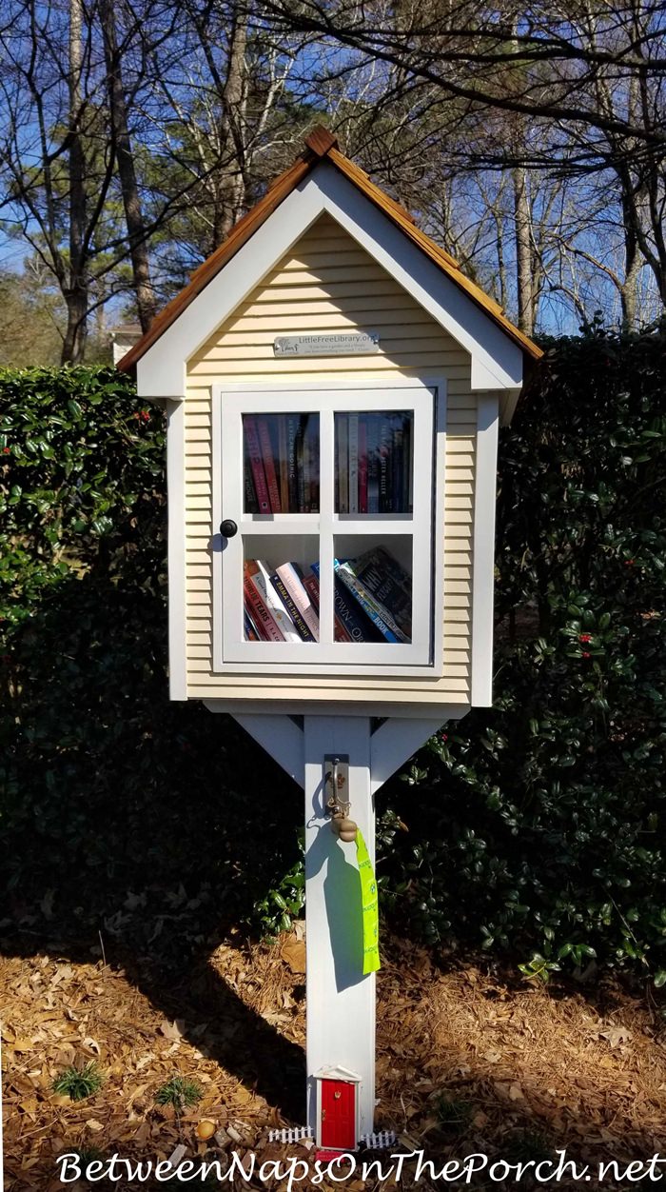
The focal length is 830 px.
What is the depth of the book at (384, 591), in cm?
232.6
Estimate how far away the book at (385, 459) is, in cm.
227.5
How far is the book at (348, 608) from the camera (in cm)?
231.1
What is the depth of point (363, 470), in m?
2.277
